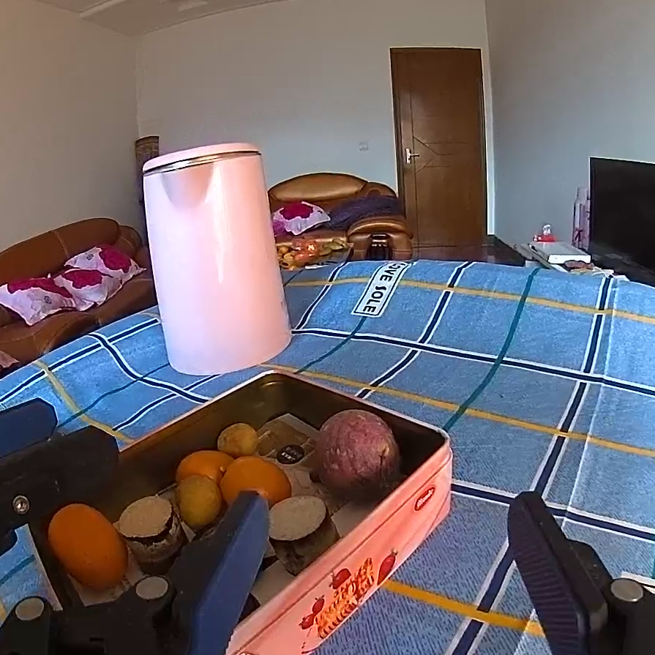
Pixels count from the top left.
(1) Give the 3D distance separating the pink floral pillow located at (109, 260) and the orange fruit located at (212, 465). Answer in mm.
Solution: I get 2928 millimeters.
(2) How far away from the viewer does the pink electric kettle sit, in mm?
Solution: Maybe 386 millimeters.
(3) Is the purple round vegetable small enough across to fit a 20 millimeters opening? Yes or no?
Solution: no
